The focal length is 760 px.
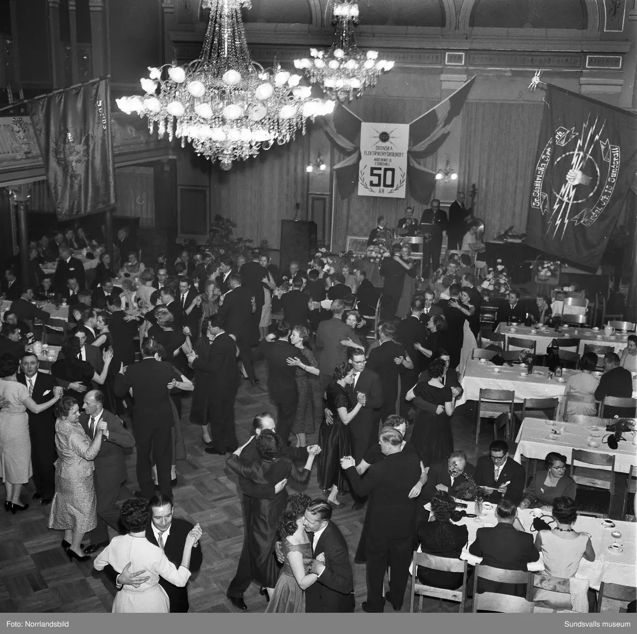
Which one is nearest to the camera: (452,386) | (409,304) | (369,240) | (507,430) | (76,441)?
(76,441)

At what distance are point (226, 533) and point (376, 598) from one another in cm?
150

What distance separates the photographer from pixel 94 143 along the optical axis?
35.3ft

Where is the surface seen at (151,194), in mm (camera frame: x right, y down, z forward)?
(-3950, -2889, 17906)

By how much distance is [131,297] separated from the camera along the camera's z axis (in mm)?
9266

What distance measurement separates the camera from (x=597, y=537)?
5051mm

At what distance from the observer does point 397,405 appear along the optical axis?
897 centimetres

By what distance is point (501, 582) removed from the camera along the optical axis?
4.64 m

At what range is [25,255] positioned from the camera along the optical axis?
11.6 metres

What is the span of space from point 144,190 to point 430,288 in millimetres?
9720

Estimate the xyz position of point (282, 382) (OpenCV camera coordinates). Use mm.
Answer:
(-323, 585, 6727)

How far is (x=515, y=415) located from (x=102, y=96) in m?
7.13

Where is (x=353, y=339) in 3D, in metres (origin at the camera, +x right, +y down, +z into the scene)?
(0.34, 0.22, 7.41)

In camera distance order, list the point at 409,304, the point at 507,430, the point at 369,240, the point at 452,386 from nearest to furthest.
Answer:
the point at 452,386 → the point at 507,430 → the point at 409,304 → the point at 369,240

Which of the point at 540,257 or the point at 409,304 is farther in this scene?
the point at 540,257

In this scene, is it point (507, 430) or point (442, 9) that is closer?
point (507, 430)

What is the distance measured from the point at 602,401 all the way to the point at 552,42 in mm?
9314

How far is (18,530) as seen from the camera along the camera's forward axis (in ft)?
19.8

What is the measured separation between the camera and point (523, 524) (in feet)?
17.0

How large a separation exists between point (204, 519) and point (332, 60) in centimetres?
694

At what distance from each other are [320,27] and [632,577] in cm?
1293

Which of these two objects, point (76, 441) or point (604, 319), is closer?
point (76, 441)

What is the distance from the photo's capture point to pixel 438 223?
14.4m
